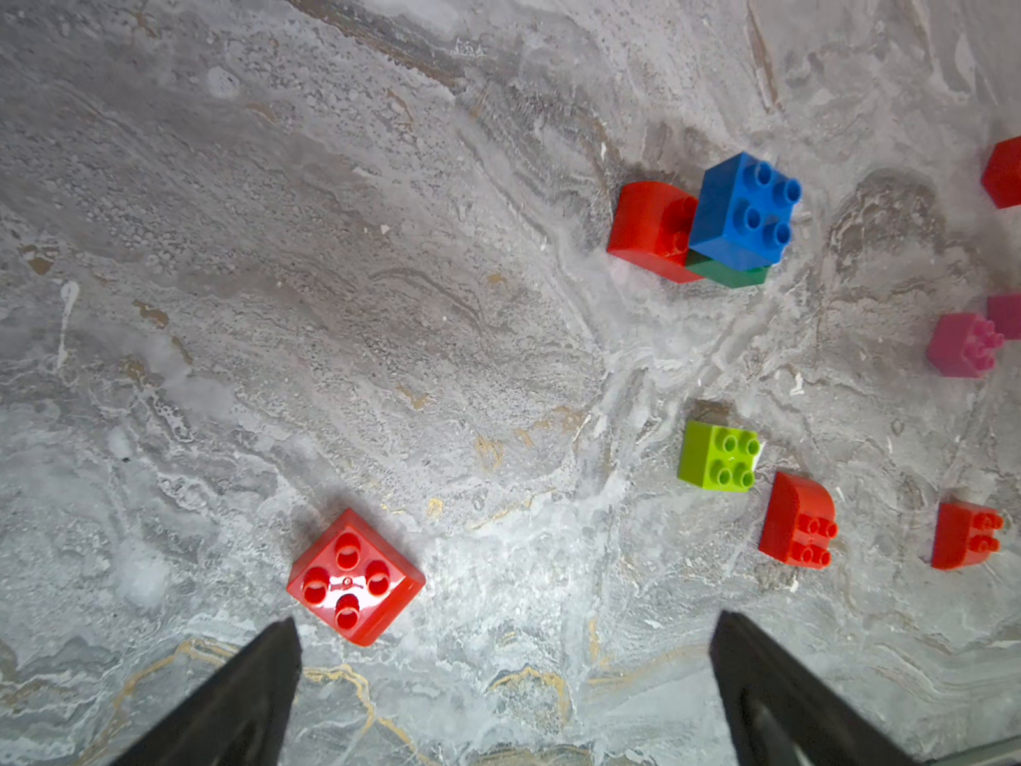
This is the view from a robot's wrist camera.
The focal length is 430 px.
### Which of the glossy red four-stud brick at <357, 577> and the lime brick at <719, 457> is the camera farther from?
My answer is the lime brick.

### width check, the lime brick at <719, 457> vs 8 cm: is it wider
No

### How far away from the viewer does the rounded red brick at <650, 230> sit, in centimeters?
19.5 cm or so.

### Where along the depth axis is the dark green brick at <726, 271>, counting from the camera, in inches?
7.6 in or so.

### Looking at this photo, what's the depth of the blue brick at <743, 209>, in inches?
Its depth is about 6.3 in.

